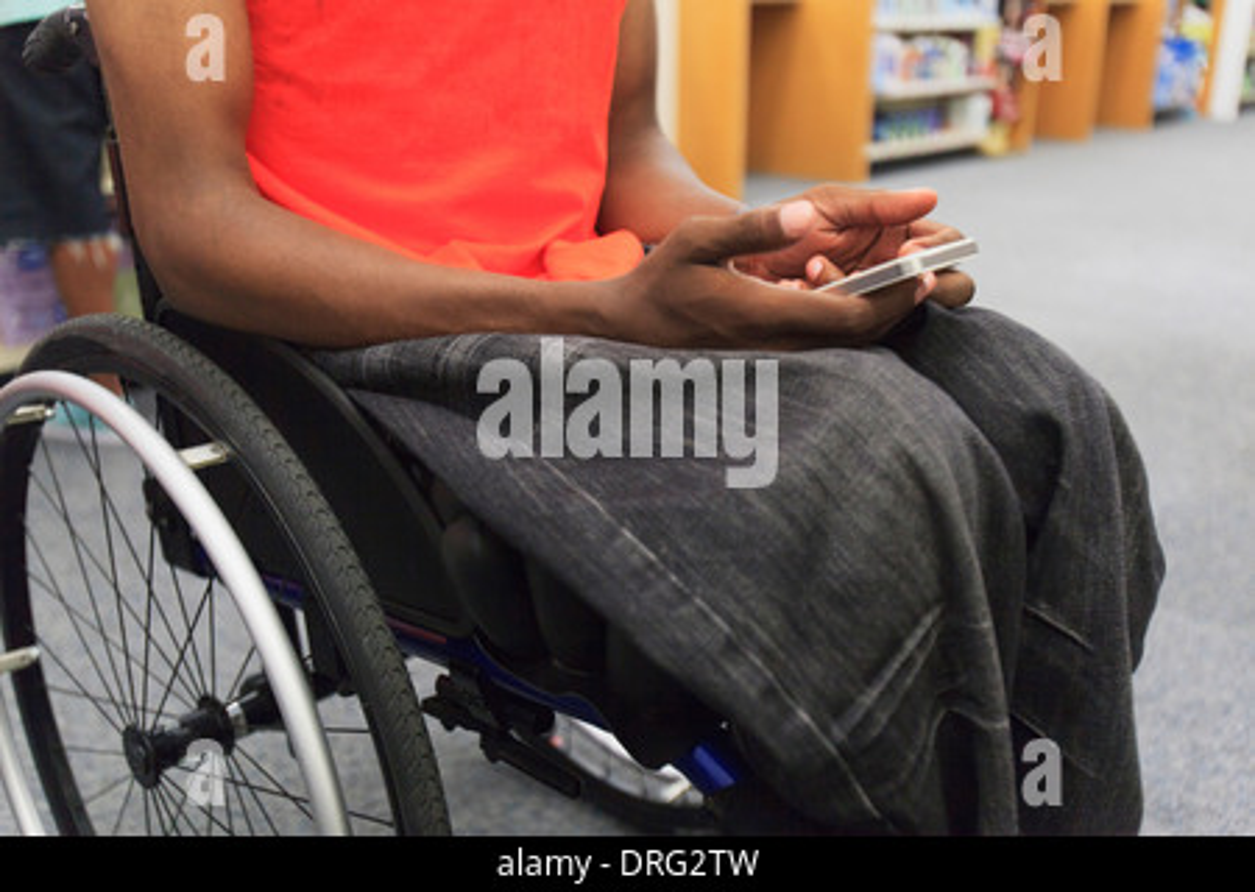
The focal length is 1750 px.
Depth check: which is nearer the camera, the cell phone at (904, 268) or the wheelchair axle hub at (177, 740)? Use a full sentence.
Measured from the camera, the closer of the cell phone at (904, 268) and the wheelchair axle hub at (177, 740) is the cell phone.
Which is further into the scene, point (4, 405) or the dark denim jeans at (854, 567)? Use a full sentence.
Of point (4, 405) and the dark denim jeans at (854, 567), the more distant from the viewpoint is point (4, 405).
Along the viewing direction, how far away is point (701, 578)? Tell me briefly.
From the lens, point (701, 578) is about 89 cm away.
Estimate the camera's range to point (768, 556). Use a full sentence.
From the viewpoint of this photo, point (768, 556) is 89 cm away.
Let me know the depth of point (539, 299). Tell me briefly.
The distance from the camera to point (539, 299) is 101 cm.
